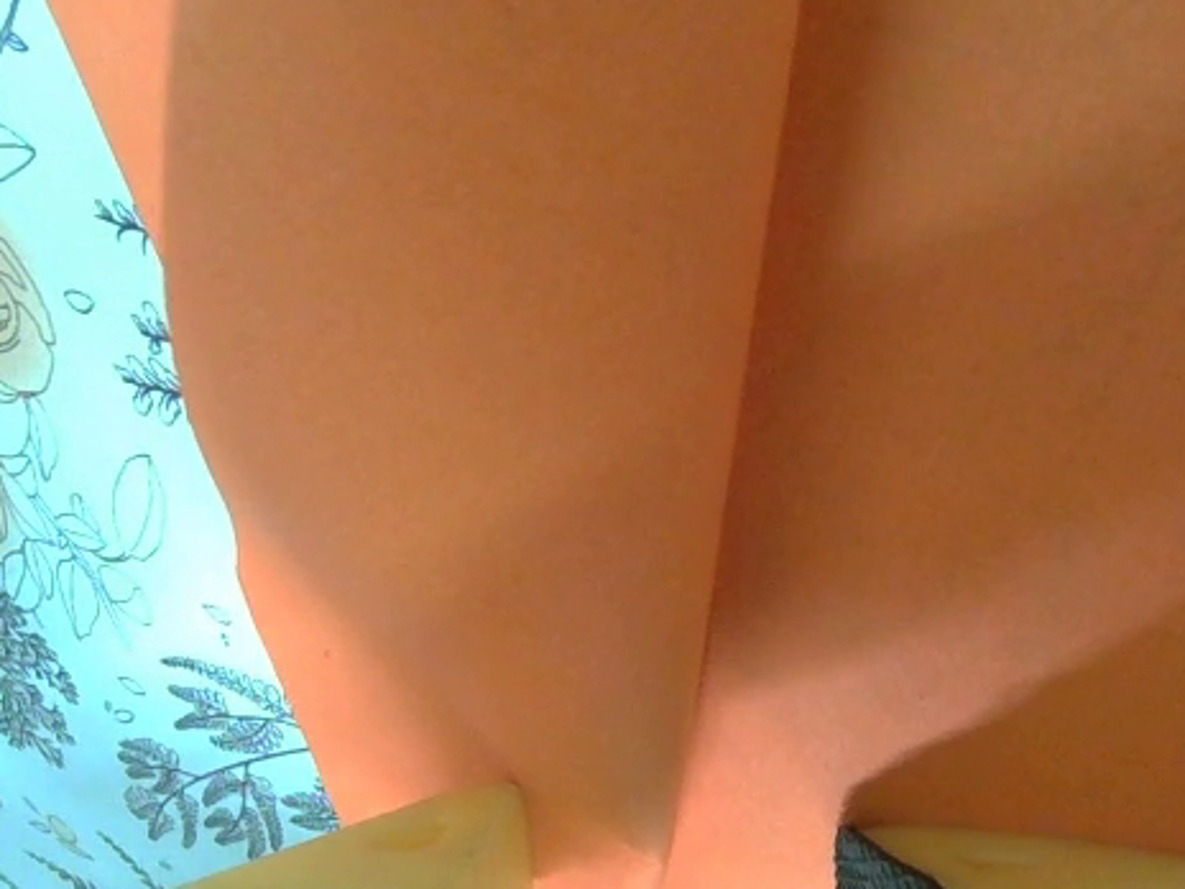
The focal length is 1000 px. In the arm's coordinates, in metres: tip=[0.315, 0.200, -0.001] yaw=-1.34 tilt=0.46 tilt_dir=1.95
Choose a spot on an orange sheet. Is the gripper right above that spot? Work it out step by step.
Orange sheet: at (1122, 123)
Going straight down, the gripper lands at: (725, 823)
Gap right in the image ≈ 0.024 m
Gap up in the image ≈ 0.065 m
Image right, in the arm's axes = (cos(yaw), sin(yaw)) = (cos(-1.34), sin(-1.34)) = (0.229, -0.973)
Image up, in the arm's axes = (-sin(yaw), cos(yaw)) = (0.973, 0.229)
Move = gap right × image right + gap up × image up = 0.024 × (0.229, -0.973) + 0.065 × (0.973, 0.229) = (0.069, -0.008) m
New position = tip + move = (0.315, 0.200) + (0.069, -0.008) = (0.384, 0.192) m
Length of the move = √(0.069² + (-0.008)²) = 0.069 m
Lined up (within 0.02 m)? 0.069 ≥ 0.02, so no
